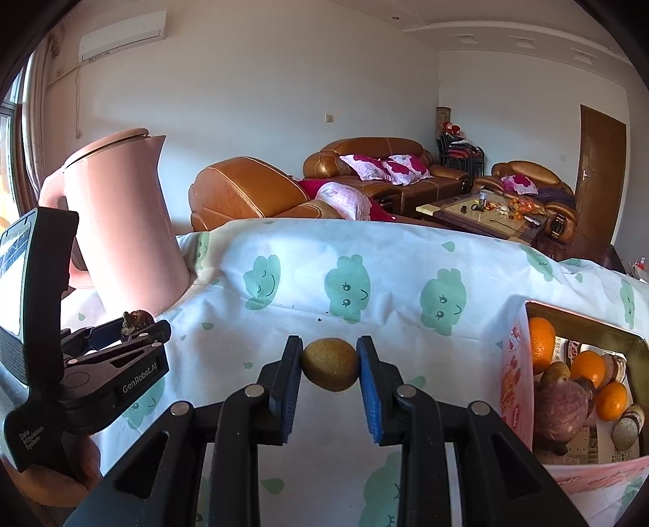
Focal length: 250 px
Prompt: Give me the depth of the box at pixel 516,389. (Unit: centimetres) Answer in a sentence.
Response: The box at pixel 516,389 lies at roughly 11.8 centimetres from the camera.

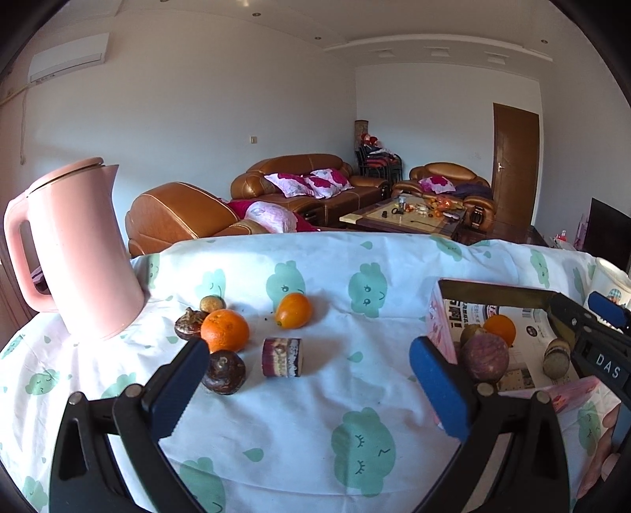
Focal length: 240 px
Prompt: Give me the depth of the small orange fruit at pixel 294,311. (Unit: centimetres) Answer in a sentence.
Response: The small orange fruit at pixel 294,311 lies at roughly 23.6 centimetres from the camera.

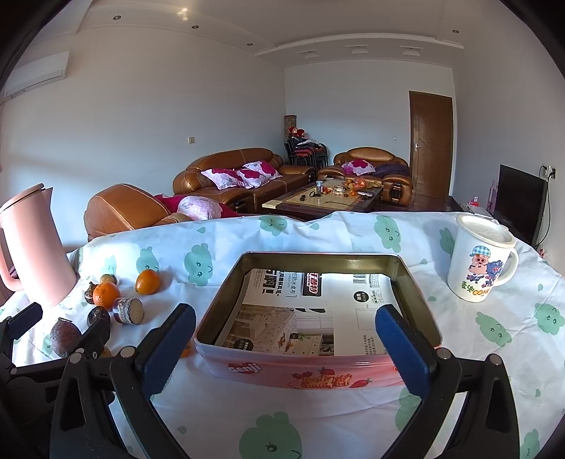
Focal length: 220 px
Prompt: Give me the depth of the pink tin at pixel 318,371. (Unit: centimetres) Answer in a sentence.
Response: The pink tin at pixel 318,371 lies at roughly 13.5 centimetres from the camera.

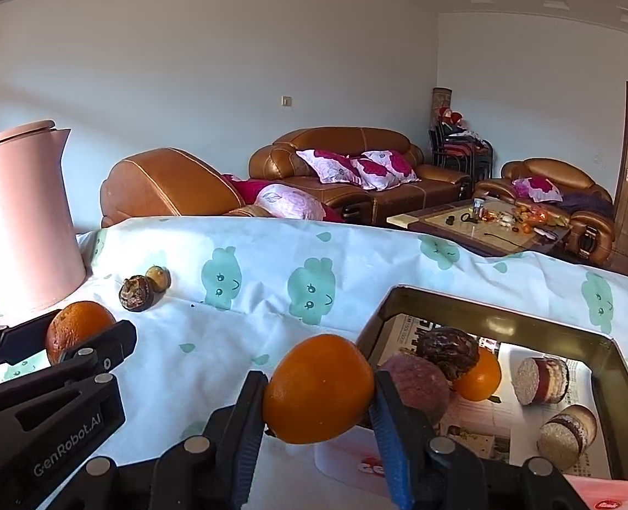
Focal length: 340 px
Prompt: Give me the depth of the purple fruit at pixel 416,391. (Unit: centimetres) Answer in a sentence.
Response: The purple fruit at pixel 416,391 lies at roughly 15.6 centimetres from the camera.

